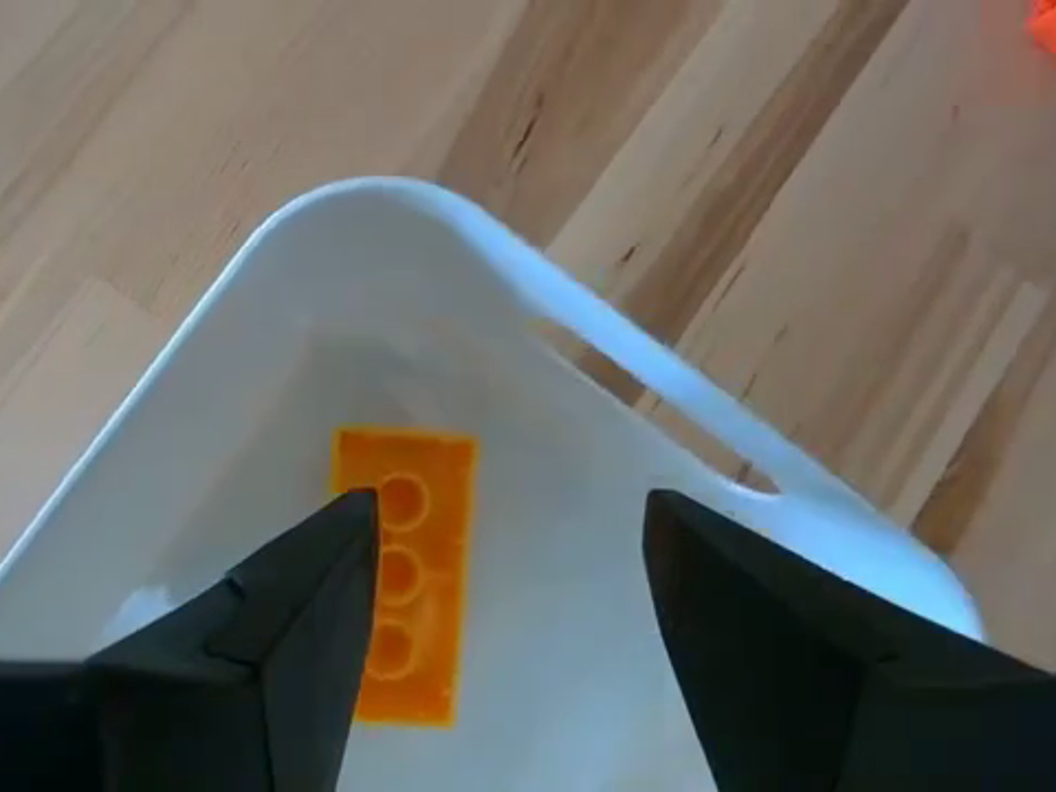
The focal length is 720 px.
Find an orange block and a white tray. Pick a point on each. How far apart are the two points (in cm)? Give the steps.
Orange block: at (412, 463), depth ≈ 15.4 cm
White tray: at (361, 320), depth ≈ 18.6 cm
Offset across the image ≈ 3.8 cm
Depth offset = 18.6 − 15.4 = 3.2 cm
Total distance = √(offset across the image² + depth offset²) = √(3.8² + 3.2²) = 5.0 cm
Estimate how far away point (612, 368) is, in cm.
19.5
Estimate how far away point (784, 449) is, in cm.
11.6
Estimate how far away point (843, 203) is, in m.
0.21
